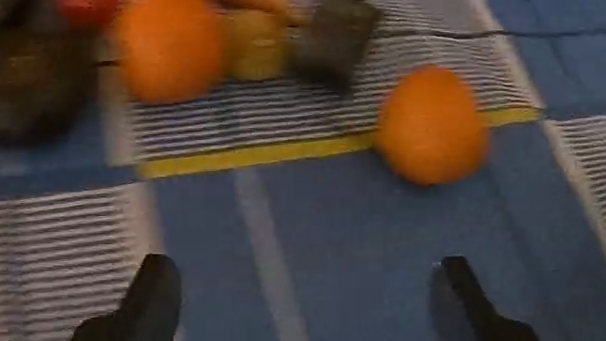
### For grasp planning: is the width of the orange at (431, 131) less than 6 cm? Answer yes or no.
Yes.

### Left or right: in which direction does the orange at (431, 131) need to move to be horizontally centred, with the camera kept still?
Left.

